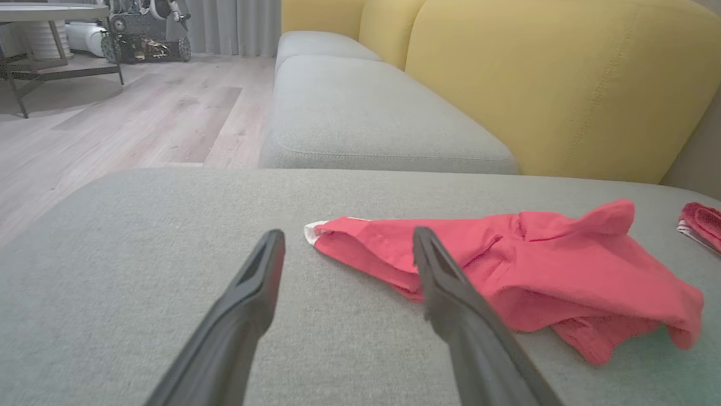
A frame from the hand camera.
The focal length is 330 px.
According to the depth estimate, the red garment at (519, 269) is ten inches from the camera.
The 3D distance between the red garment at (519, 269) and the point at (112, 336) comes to twelve inches.
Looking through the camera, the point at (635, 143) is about twenty-six inches away.
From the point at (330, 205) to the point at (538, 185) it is thirteen inches.
